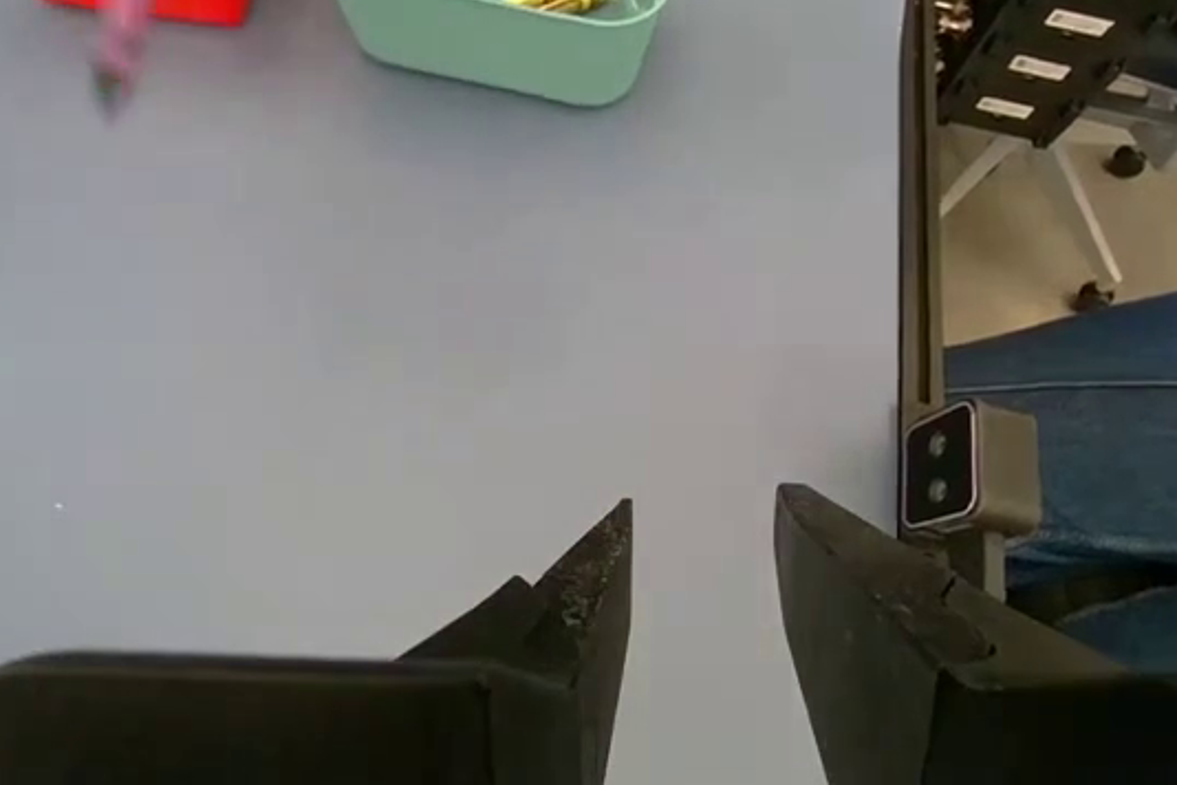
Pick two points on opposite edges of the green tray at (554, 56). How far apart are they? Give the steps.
Physical span ≈ 13.0 cm
Opposite edges: (364, 48), (644, 48)
Span in the image = 644 - 364 = 280 px
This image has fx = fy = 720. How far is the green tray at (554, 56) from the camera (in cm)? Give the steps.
Depth = focal length * physical span / span in the image = 720 * 13.0 / 280 = 33.4 cm
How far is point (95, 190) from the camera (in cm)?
30.1
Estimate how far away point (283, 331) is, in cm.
28.9
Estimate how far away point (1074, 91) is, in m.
0.636
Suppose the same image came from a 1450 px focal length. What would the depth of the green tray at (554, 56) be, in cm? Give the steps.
Depth = focal length * physical span / span in the image = 1450 * 13.0 / 280 = 67.3 cm
